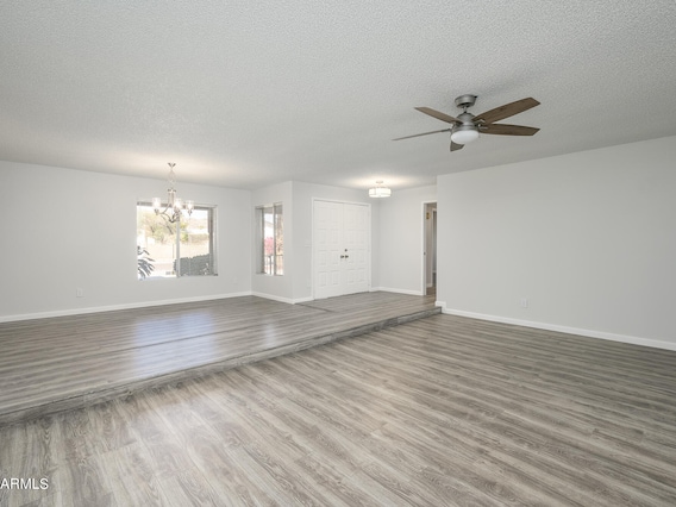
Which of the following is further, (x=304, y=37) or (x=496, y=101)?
(x=496, y=101)

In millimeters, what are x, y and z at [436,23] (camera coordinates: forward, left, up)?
(1920, -582, 1363)

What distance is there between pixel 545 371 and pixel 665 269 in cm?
232

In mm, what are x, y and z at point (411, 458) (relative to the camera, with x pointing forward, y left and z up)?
(2109, -477, -1332)

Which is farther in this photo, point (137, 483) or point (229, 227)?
point (229, 227)

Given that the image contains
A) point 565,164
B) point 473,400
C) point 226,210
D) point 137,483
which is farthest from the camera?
point 226,210

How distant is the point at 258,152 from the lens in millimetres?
4662

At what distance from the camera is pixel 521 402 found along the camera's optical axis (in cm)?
282

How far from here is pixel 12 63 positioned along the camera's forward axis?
7.79 feet

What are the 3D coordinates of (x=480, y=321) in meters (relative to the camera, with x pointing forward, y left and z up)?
(5.66, -2.49, -1.19)

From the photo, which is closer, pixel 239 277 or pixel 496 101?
pixel 496 101

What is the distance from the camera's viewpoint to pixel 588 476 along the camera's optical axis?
1916mm

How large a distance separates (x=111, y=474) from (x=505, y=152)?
5.46 m

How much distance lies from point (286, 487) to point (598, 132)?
4.83m

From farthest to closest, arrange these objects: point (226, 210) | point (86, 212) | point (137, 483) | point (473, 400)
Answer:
1. point (226, 210)
2. point (86, 212)
3. point (473, 400)
4. point (137, 483)

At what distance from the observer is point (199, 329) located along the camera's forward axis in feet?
15.9

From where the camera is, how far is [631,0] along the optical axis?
1740 mm

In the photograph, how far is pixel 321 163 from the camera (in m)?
5.33

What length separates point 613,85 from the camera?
2.67 metres

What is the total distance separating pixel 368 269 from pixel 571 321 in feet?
14.7

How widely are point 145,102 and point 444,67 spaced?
2643 mm

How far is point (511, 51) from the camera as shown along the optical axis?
86.7 inches

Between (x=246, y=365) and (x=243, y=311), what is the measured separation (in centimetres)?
249
